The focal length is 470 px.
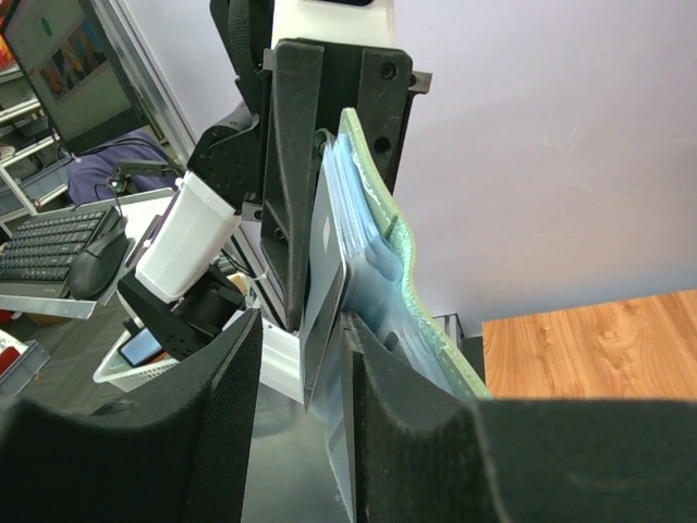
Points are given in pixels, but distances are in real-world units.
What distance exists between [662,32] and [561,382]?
1.401 ft

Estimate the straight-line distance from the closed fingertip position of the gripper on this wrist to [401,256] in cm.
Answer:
3.7

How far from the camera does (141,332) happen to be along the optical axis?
3.000 ft

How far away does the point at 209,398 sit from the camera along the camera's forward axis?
0.079 m

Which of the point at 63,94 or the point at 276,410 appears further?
the point at 276,410

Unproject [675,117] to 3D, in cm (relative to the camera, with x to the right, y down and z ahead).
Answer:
(39.3, -17.4, 58.2)

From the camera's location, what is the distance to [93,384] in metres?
2.675

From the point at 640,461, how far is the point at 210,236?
0.385 meters

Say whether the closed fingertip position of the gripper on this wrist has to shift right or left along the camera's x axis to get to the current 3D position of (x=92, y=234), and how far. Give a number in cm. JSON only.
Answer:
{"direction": "left", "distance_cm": 32.5}

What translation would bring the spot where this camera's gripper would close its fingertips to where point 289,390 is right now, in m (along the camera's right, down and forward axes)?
(-0.048, 0.117, 0.344)

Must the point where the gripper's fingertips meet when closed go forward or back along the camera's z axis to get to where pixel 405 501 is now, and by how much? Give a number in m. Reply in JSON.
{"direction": "back", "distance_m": 0.091}

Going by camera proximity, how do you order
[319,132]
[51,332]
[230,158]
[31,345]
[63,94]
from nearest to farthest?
1. [319,132]
2. [230,158]
3. [63,94]
4. [31,345]
5. [51,332]

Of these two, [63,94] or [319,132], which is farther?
[63,94]

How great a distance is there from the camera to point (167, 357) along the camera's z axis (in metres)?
0.826

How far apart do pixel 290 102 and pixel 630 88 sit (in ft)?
1.770

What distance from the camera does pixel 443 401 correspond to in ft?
0.256

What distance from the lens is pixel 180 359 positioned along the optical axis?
1.671 ft

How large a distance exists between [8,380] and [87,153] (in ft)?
9.989

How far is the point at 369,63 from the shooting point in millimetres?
198

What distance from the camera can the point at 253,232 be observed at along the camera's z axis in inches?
30.31

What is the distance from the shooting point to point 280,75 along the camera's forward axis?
0.638 ft

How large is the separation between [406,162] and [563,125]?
0.204m

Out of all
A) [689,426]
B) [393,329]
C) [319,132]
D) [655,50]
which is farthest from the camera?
[655,50]

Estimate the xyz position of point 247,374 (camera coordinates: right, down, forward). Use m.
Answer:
(-0.025, 0.028, 0.116)

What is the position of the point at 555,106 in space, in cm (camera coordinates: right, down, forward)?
(25.9, -19.4, 59.8)

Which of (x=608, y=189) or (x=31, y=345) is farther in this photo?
(x=31, y=345)

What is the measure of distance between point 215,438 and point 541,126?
2.075 feet
